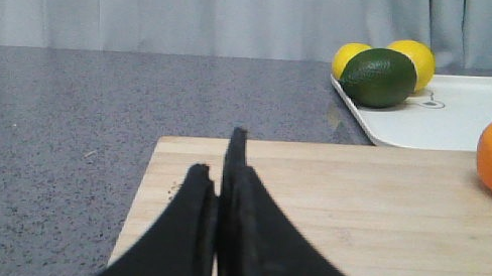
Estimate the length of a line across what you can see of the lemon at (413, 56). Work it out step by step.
True size ≈ 5.8 cm
Opposite edges: (404, 41), (429, 80)
Size in the image = √((429 − 404)² + (80 − 41)²) = 46 px
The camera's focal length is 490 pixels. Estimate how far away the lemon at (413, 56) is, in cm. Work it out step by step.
Depth = focal length × true size ÷ size in the image = 490 × 5.8 ÷ 46 = 61.8 cm
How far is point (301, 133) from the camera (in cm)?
48.3
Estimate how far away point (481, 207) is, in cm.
32.8
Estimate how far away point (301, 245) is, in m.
0.083
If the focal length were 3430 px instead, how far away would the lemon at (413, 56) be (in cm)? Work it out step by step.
Depth = focal length × true size ÷ size in the image = 3430 × 5.8 ÷ 46 = 432.5 cm
